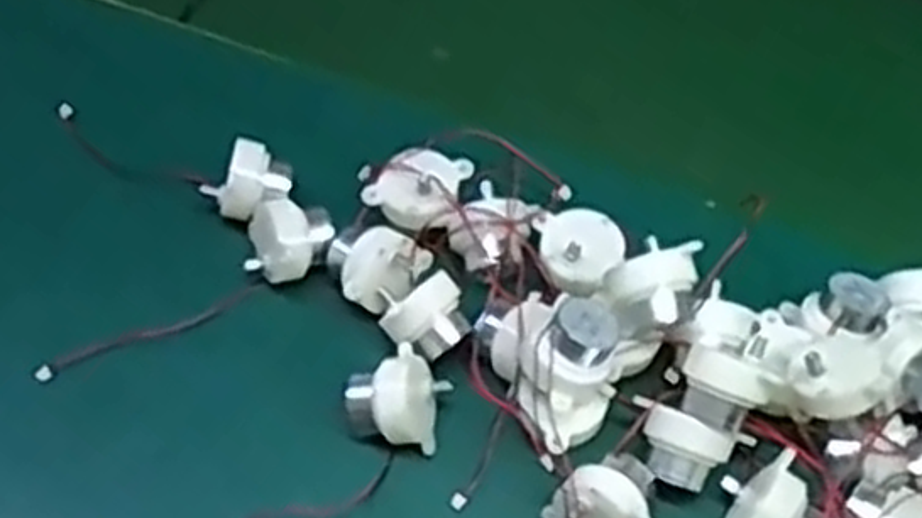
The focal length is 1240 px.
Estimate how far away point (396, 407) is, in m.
0.454
